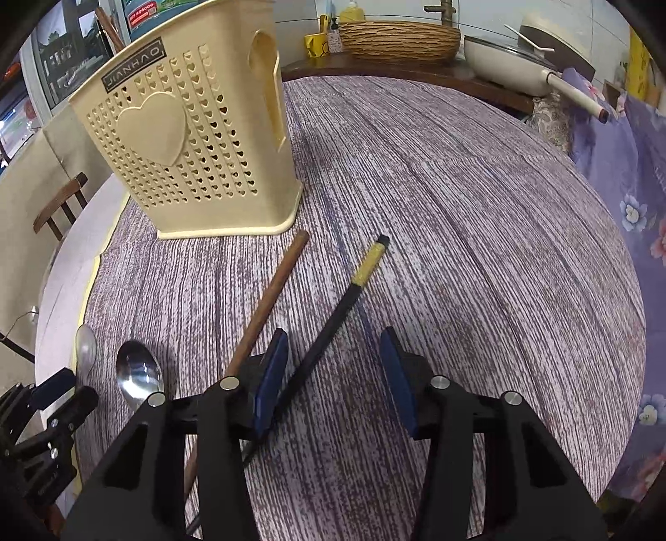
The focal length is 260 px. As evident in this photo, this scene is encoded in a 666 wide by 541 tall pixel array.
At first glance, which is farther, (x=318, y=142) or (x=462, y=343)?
(x=318, y=142)

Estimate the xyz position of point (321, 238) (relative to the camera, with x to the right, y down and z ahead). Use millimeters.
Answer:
(-8, -21, 171)

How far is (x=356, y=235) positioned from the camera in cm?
16.9

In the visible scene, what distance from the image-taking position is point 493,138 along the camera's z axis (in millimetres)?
248

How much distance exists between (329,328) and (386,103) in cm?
34.1

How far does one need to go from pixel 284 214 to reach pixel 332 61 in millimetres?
758

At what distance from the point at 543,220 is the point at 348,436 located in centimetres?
22.1

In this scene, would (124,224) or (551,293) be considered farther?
(124,224)

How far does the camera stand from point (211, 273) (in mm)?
161

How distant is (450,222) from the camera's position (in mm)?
169

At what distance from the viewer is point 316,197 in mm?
197

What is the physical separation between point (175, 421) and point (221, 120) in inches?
5.24

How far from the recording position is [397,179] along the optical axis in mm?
201

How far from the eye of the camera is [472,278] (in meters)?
0.142

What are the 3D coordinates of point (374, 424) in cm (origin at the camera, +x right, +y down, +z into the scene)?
(1.9, 7.2, 10.3)

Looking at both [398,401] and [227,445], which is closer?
[227,445]

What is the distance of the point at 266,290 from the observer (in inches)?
5.80

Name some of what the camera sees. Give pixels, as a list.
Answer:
- pan (512, 62)
- woven basket (399, 40)
